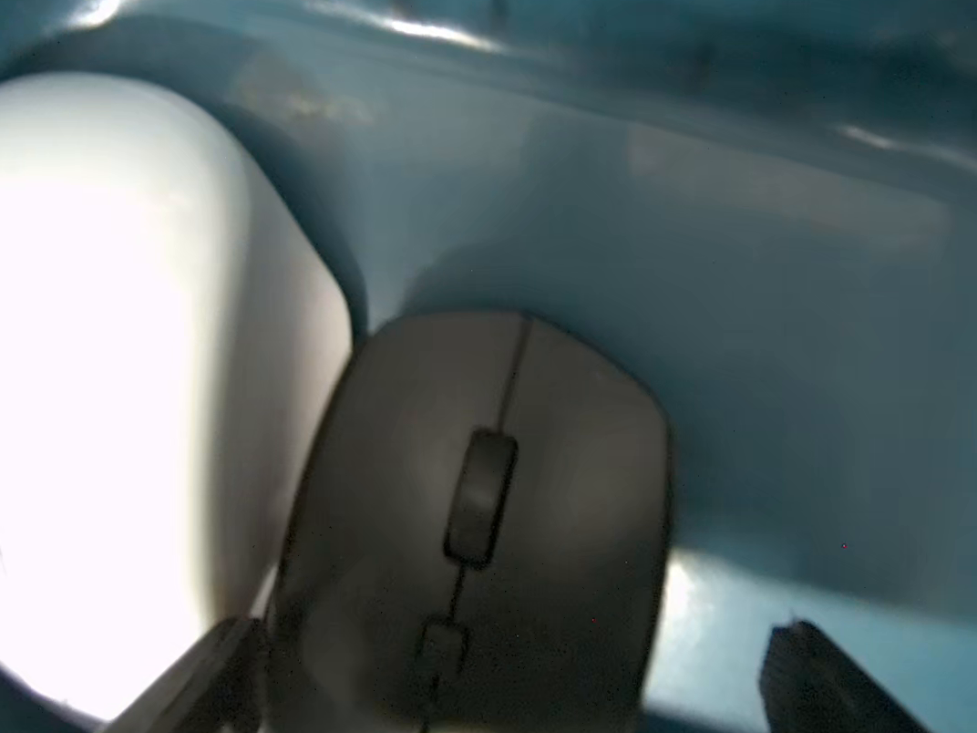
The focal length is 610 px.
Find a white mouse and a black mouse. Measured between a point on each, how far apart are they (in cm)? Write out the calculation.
White mouse: pixel (114, 339), depth ≈ 8.0 cm
Black mouse: pixel (478, 532), depth ≈ 8.5 cm
Difference in the image plane ≈ 5.3 cm
Depth difference = 8.5 − 8.0 = 0.5 cm
Straight-line distance = √(difference in the image plane² + depth difference²) = √(5.3² + 0.5²) = 5.3 cm
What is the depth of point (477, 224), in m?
0.10
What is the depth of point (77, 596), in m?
0.09
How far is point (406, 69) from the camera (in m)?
0.10
